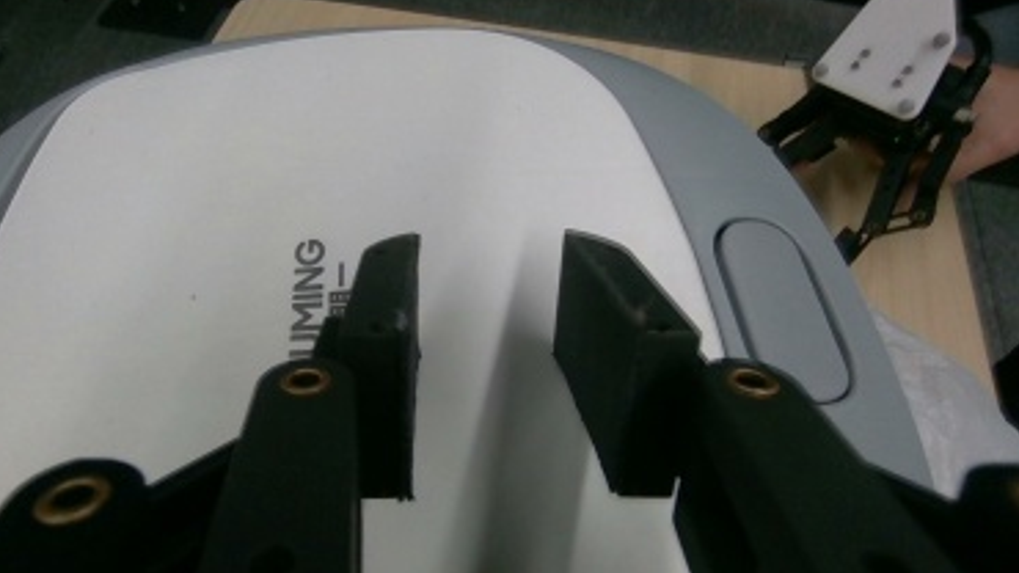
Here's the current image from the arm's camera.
### Please, the length of the grey push button at (780,309) in millimetres? Reply in plain English.
Maybe 38 millimeters.

### Estimate the distance between the camera and the lid at (155,216). (Unit: millimetres) Reply in plain English.
The lid at (155,216) sits about 137 millimeters away.

